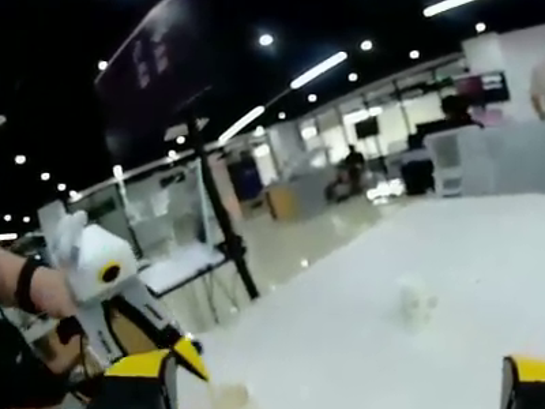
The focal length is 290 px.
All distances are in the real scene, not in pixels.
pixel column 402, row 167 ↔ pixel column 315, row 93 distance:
2.56 m
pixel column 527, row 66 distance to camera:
2.88 m
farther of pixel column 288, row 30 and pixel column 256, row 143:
Pixel column 256, row 143
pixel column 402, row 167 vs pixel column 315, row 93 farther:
Pixel column 315, row 93
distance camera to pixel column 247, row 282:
0.90 m
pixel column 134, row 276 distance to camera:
0.28 m
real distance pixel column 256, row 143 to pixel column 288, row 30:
2.67 m
